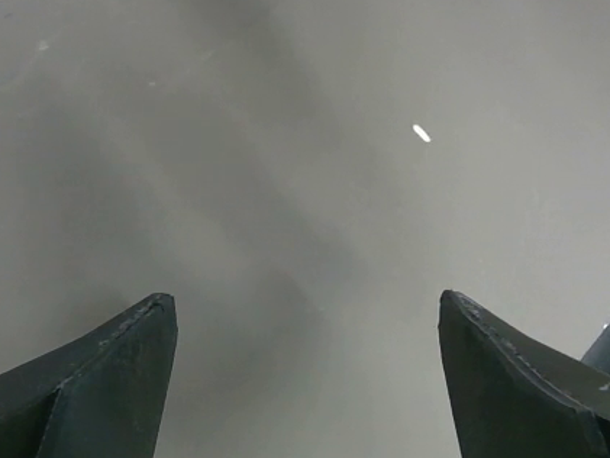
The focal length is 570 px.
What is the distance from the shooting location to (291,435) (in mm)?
185

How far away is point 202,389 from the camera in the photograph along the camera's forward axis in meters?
0.174

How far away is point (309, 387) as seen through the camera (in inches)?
7.36

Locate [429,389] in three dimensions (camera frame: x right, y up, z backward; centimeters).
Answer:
(4.5, -5.8, -20.5)

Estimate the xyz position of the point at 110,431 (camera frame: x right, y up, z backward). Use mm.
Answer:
(-35, -37, -102)

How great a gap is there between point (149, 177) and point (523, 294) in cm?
14.7

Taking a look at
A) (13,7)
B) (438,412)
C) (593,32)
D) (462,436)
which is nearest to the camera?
(462,436)

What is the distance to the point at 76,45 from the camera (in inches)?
6.15

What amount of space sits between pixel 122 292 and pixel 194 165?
4.3 cm

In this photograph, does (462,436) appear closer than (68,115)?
Yes

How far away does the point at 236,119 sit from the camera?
0.174 meters

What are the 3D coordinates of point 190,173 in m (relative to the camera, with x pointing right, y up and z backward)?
(-0.034, 0.017, -0.169)

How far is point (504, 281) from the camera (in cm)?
21.5

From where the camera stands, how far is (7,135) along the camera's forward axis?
0.495 feet

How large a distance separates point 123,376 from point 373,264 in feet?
0.342

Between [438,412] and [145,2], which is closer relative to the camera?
[145,2]

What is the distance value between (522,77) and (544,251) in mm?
68

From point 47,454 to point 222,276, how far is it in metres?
0.099

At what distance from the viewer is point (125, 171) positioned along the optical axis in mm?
163

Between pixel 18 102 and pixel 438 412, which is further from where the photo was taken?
pixel 438 412

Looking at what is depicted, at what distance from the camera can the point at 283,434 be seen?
0.184m

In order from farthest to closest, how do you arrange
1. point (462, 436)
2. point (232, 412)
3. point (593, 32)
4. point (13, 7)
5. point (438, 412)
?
point (593, 32), point (438, 412), point (232, 412), point (13, 7), point (462, 436)

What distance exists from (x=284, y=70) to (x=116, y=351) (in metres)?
0.108
